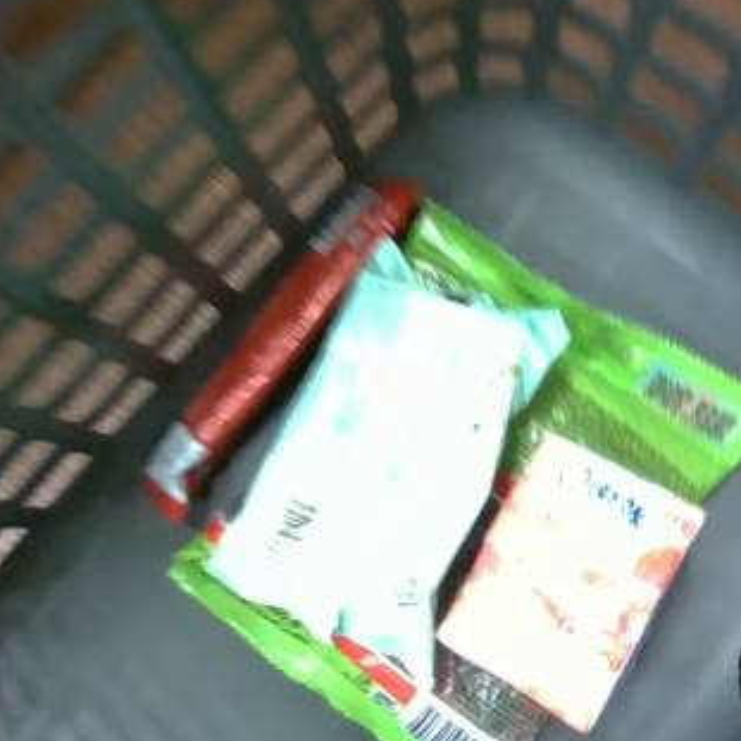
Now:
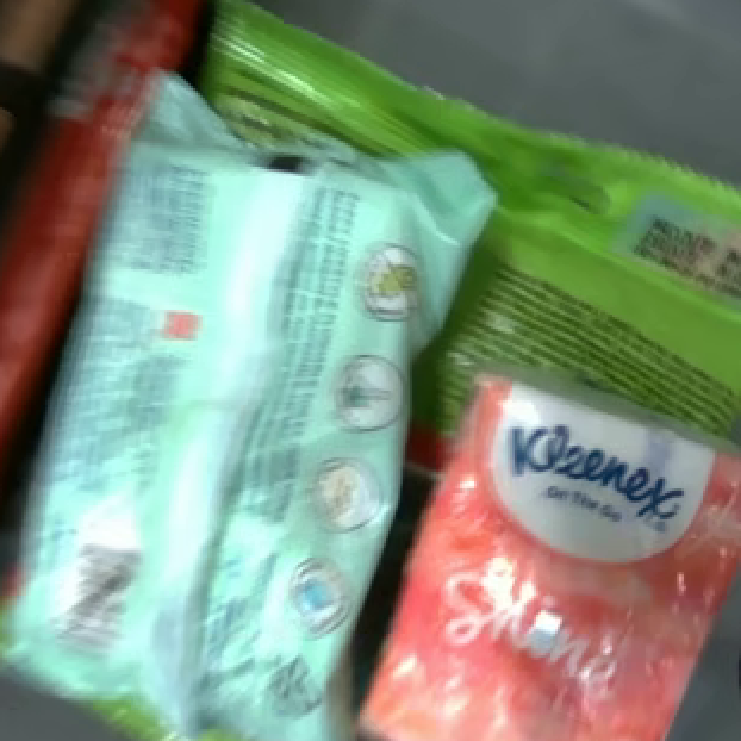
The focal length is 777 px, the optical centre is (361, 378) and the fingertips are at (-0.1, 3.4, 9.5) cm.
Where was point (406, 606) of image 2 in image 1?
[480, 561]
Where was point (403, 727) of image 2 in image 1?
[464, 640]
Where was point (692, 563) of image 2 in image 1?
[652, 557]
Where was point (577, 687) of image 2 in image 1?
[576, 623]
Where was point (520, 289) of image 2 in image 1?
[573, 399]
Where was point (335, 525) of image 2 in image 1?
[450, 506]
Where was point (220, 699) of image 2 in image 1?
[355, 602]
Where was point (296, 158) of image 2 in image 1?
[462, 297]
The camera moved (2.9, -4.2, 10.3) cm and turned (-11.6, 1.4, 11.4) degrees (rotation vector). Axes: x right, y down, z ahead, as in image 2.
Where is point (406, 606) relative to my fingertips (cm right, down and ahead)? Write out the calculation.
Match in image 1: (480, 561)
Lens distortion: small
Corrected for the turn = (480, 561) rotated by (11.6, -1.4, -11.4) degrees = (476, 377)
Disparity in y = 377 − 606 = -229 px
Pixels from centre = 377 − 378 = -1 px
Depth = (focal length × move down − pixels from centre × move ahead) / disparity = (777 × (-4.2) − (-1) × 10.3) / (-229) = (-3263.4 − (-10.3)) / (-229) = -3253.1 / (-229) = 14.2 cm
Right of the camera = (x − centre x) × depth / focal length = (406 − 361) × 14.2 / 777 = 0.8 cm
Down from the camera = (y − centre y) × depth / focal length = (606 − 378) × 14.2 / 777 = 4.2 cm
Offset = (right, down, depth) − fingertips = (0.8, 4.2, 14.2) − (-0.1, 3.4, 9.5) = (0.9, 0.8, 4.7) cm
Would the fingertips close on that exact spot? no
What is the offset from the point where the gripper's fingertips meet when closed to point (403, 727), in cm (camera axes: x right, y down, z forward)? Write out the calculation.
Match in image 1: (464, 640)
Lens distortion: small
Corrected for the turn = (464, 640) rotated by (11.6, -1.4, -11.4) degrees = (473, 452)
Disparity in y = 452 − 727 = -275 px
Pixels from centre = 452 − 378 = 74 px
Depth = (focal length × move down − pixels from centre × move ahead) / disparity = (777 × (-4.2) − 74 × 10.3) / (-275) = (-3263.4 − 762.2) / (-275) = -4025.6 / (-275) = 14.6 cm
Right of the camera = (x − centre x) × depth / focal length = (403 − 361) × 14.6 / 777 = 0.8 cm
Down from the camera = (y − centre y) × depth / focal length = (727 − 378) × 14.6 / 777 = 6.6 cm
Offset = (right, down, depth) − fingertips = (0.8, 6.6, 14.6) − (-0.1, 3.4, 9.5) = (0.9, 3.2, 5.1) cm
Would the fingertips close on that exact spot? no
